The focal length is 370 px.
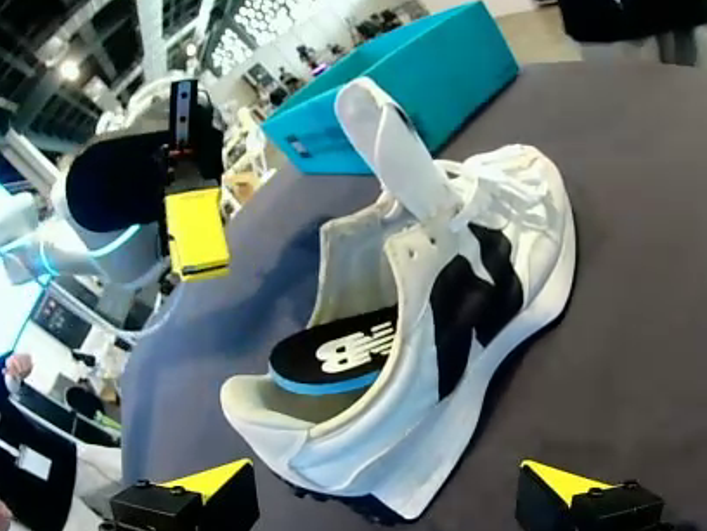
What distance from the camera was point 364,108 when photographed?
0.546 feet

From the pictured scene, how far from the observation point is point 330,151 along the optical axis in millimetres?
551

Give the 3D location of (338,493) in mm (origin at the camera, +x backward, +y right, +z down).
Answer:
(-159, -10, 114)

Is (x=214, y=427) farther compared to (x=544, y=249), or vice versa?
(x=214, y=427)

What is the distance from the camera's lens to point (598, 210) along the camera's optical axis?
23.7 cm

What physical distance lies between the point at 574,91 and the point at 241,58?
25.114ft

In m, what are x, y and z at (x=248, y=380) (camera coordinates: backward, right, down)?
(-0.167, -0.052, 0.054)

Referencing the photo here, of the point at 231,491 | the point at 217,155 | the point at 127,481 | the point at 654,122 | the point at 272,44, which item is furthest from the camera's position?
the point at 272,44

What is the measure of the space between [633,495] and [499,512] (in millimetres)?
120

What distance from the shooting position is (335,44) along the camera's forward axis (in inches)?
256.55

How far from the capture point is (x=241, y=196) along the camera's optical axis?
2.52 m

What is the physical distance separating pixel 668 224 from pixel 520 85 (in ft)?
1.20

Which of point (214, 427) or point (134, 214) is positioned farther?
point (214, 427)

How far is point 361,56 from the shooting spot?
2.391 feet

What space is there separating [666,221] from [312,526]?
13.44 inches

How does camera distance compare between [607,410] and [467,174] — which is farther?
[467,174]

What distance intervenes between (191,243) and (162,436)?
1.434 ft

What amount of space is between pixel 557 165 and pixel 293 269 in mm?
337

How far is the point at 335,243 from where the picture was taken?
0.21 metres

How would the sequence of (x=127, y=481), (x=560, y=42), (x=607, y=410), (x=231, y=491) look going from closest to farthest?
(x=231, y=491) < (x=607, y=410) < (x=127, y=481) < (x=560, y=42)

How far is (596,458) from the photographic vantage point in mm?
135

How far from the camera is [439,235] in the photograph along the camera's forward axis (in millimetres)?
171

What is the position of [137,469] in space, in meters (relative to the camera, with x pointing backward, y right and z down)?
(-0.432, -0.351, 0.294)
